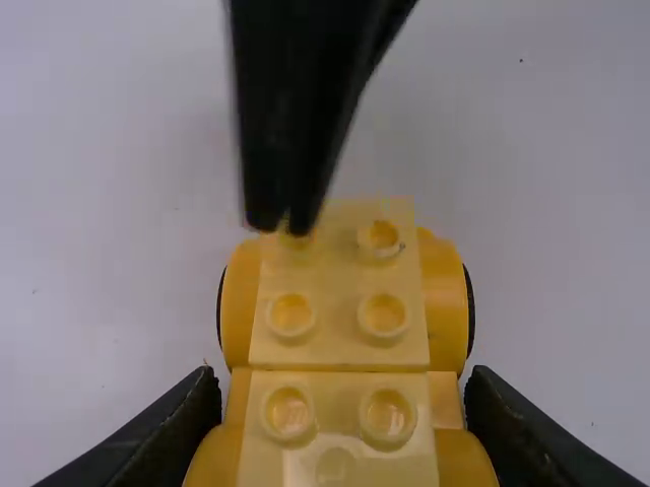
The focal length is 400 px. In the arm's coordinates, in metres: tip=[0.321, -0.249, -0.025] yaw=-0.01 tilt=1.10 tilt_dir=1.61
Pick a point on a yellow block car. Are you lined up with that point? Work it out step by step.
Yellow block car: at (340, 340)
Going straight down, the gripper lands at: (335, 391)
Gap right in the image ≈ 0.004 m
Gap up in the image ≈ -0.002 m
Image right, in the arm's axes = (cos(yaw), sin(yaw)) = (cos(-0.01), sin(-0.01)) = (1.000, -0.010)
Image up, in the arm's axes = (-sin(yaw), cos(yaw)) = (0.010, 1.000)
Move = gap right × image right + gap up × image up = 0.004 × (1.000, -0.010) + (-0.002) × (0.010, 1.000) = (0.004, -0.002) m
Goal = tip + move = (0.321, -0.249) + (0.004, -0.002) = (0.325, -0.251) m
Length of the move = √(0.004² + (-0.002)²) = 0.004 m
Lined up (within 0.02 m)? 0.004 < 0.02, so yes
